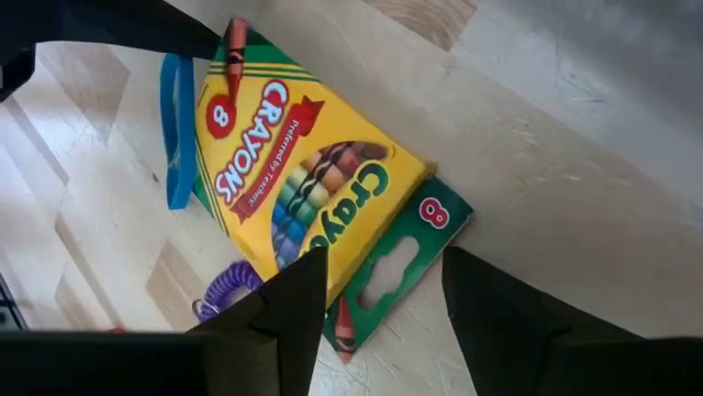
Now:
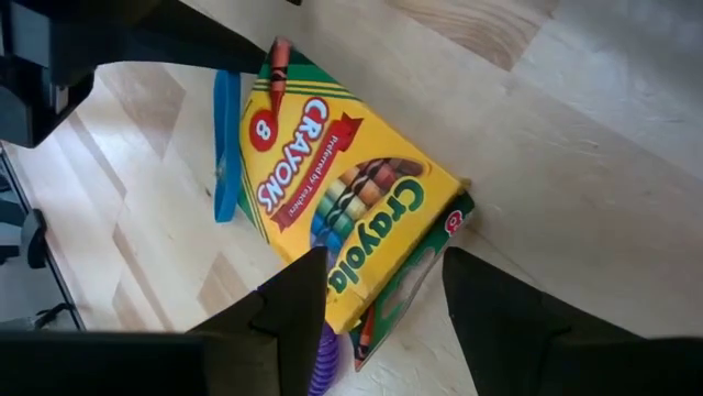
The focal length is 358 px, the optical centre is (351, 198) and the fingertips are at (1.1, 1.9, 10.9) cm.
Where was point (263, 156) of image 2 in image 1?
[220, 144]
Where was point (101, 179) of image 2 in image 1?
[41, 166]
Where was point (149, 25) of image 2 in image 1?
out of view
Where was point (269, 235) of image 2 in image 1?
[229, 227]
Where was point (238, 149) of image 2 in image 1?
[194, 136]
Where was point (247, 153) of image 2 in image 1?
[204, 141]
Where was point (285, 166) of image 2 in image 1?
[243, 154]
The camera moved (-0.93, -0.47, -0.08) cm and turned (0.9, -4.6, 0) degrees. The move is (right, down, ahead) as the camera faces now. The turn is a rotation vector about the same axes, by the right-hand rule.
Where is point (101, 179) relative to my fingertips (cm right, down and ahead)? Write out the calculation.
Match in image 1: (41, 166)
Lens distortion: small
Without the rotation = (41, 166) rotated by (-0.9, 4.6, 0) degrees = (88, 173)
Parallax in x = 88 - 101 = -13 px
Pixels from centre = 88 - 351 = -263 px
Depth = (focal length * move right - pixels from centre * move ahead) / parallax = (358 * (-0.93) - (-263) * (-0.08)) / (-13) = (-332.94 - 21.04) / (-13) = -353.98 / (-13) = 27.2 cm
Right of the camera ≈ -19.2 cm
Down from the camera ≈ -1.5 cm
From the fingertips = (right, down, depth) - fingertips = (-19.2, -1.5, 27.2) - (1.1, 1.9, 10.9) = (-20.3, -3.4, 16.3) cm
Between the fingers? no
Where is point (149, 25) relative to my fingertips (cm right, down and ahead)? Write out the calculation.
Match in image 1: out of view, so can't triangulate
Depth ≈ 13.6 cm
Right of the camera = (x - centre x) * depth / focal length = (149 - 351) * 13.6 / 358 = -7.7 cm
Down from the camera = (y - centre y) * depth / focal length = (25 - 198) * 13.6 / 358 = -6.6 cm
From the fingertips = (right, down, depth) - fingertips = (-7.7, -6.6, 13.6) - (1.1, 1.9, 10.9) = (-8.8, -8.5, 2.7) cm
Between the fingers? no
